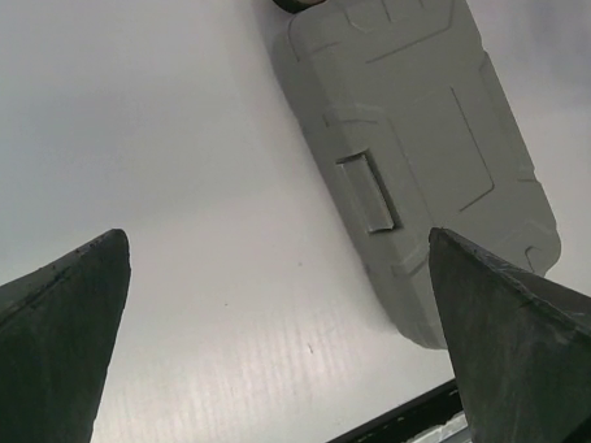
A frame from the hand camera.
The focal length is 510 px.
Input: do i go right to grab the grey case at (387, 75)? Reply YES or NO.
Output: YES
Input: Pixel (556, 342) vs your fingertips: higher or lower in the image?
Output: lower
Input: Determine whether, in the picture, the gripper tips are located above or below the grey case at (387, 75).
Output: below
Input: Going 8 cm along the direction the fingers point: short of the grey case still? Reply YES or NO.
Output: YES
